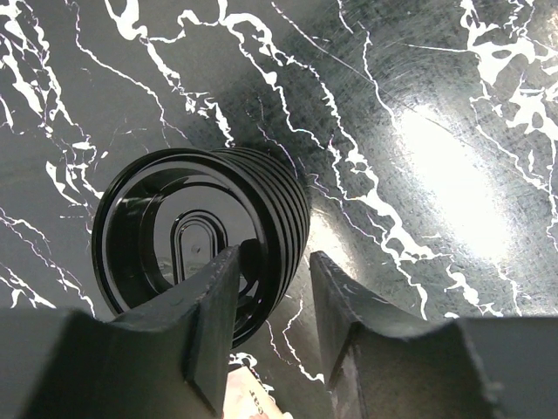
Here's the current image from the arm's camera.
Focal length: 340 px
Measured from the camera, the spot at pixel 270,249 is 14.0 centimeters away.
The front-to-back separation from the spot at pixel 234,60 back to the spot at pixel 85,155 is 3.2 centimeters.
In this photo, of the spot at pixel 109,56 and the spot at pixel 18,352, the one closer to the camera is the spot at pixel 18,352.
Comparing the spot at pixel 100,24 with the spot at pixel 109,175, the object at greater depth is the spot at pixel 109,175.
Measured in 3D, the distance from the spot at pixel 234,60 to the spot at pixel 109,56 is 7.9 centimeters.
